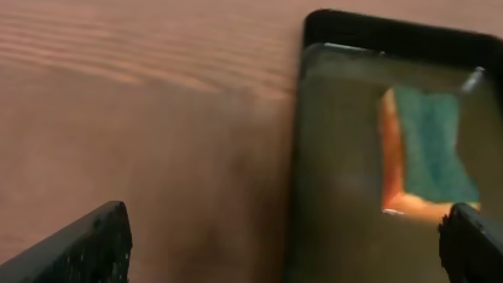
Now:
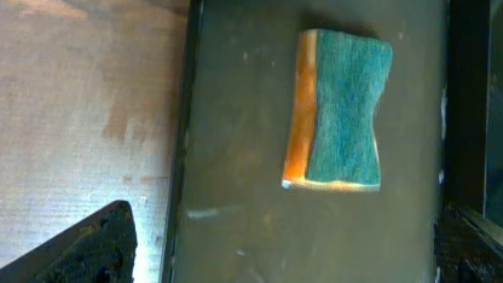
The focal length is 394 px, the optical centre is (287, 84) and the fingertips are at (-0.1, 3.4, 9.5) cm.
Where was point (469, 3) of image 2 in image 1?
out of view
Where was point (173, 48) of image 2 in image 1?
[283, 112]
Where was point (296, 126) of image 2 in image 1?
[387, 163]
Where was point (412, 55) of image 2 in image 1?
[481, 125]
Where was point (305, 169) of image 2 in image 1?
[401, 184]
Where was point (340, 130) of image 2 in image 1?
[427, 153]
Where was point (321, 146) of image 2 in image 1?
[412, 164]
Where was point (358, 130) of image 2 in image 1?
[443, 154]
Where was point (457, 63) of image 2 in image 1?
out of view
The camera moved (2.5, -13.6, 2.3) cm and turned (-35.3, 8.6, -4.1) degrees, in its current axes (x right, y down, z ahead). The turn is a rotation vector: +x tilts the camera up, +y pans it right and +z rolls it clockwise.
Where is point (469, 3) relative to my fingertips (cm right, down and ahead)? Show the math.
Match in image 1: out of view, so can't triangulate
Depth by eye ~ 26.8 cm
Right of the camera ~ 12.5 cm
Down from the camera ~ -5.6 cm
Offset = (right, down, depth) - fingertips = (12.5, -5.6, 26.8) - (-0.1, 3.4, 9.5) = (12.6, -9.0, 17.3) cm
Would the fingertips close on that exact spot? no
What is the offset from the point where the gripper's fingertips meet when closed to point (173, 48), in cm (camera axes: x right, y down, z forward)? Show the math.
Match in image 1: (283, 112)
Lens distortion: small
With the camera's turn undone = (283, 112) rotated by (35.3, -8.6, 4.1) degrees = (223, -160)
Parallax in y = -160 - 48 = -208 px
Pixels from centre = -160 - 84 = -244 px
Depth = (focal length * move down - pixels from centre * move ahead) / parallax = (394 * (-13.6) - (-244) * 2.3) / (-208) = (-5358.4 - (-561.2)) / (-208) = -4797.2 / (-208) = 23.1 cm
Right of the camera = (x - centre x) * depth / focal length = (173 - 287) * 23.1 / 394 = -6.7 cm
Down from the camera = (y - centre y) * depth / focal length = (48 - 84) * 23.1 / 394 = -2.1 cm
Offset = (right, down, depth) - fingertips = (-6.7, -2.1, 23.1) - (-0.1, 3.4, 9.5) = (-6.6, -5.5, 13.6) cm
Would the fingertips close on that exact spot? no
